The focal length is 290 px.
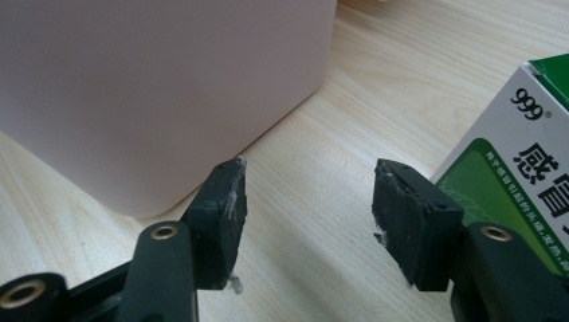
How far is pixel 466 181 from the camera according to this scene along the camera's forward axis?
4.90 inches

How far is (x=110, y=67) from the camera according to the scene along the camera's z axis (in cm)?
8.1

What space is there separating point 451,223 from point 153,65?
94mm

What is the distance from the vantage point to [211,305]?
126 mm

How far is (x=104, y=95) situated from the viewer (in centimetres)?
8.5

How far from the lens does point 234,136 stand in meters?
0.148

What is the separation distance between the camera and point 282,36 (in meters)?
0.128

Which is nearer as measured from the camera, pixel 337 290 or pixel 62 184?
pixel 337 290

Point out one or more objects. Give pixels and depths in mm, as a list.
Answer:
- green-and-white medicine carton (517,175): 99 mm

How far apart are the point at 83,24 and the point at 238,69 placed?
0.190 ft

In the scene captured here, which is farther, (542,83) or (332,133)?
(332,133)

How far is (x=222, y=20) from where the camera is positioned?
99 mm

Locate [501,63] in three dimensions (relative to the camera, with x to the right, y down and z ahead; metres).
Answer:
(0.150, -0.067, 0.199)

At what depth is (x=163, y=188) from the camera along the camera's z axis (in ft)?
0.429

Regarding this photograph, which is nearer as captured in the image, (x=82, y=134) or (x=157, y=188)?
(x=82, y=134)

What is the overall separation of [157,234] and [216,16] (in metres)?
0.072

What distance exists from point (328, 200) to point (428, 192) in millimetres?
77

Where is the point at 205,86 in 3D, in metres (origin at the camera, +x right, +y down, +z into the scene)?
(-0.030, -0.029, 0.112)
